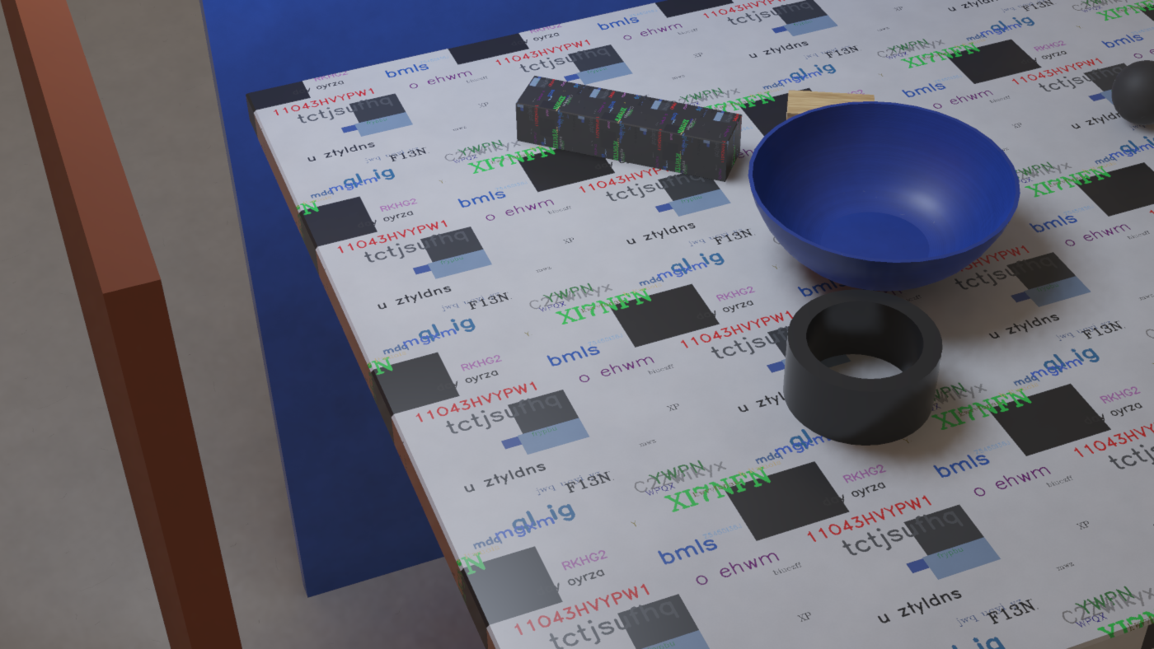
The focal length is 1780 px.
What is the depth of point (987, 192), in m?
1.291
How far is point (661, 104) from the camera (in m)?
1.385
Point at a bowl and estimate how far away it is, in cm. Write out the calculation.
Position in the image: (882, 193)
Edges: (753, 196), (1019, 196)
Apparent size = 1019 - 753 = 266 px
Real size ≈ 18.6 cm
Distance from the camera = focal length × real size / apparent size = 1780 × 18.6 / 266 = 124.5 cm
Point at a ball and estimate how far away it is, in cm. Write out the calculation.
Position in the image: (1135, 93)
Edges: (1132, 63), (1132, 123)
Apparent size = 123 - 63 = 60 px
Real size ≈ 4.7 cm
Distance from the camera = focal length × real size / apparent size = 1780 × 4.7 / 60 = 139.4 cm
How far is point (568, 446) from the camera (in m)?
1.157
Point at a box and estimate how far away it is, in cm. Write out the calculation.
Position in the image: (629, 128)
Edges: (516, 107), (739, 149)
Apparent size = √((739 - 516)² + (149 - 107)²) = 227 px
Real size ≈ 17.7 cm
Distance from the camera = focal length × real size / apparent size = 1780 × 17.7 / 227 = 138.8 cm
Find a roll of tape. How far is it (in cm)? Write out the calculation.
Position in the image: (856, 399)
Edges: (786, 360), (938, 374)
Apparent size = √((938 - 786)² + (374 - 360)²) = 153 px
Real size ≈ 9.7 cm
Distance from the camera = focal length × real size / apparent size = 1780 × 9.7 / 153 = 112.8 cm
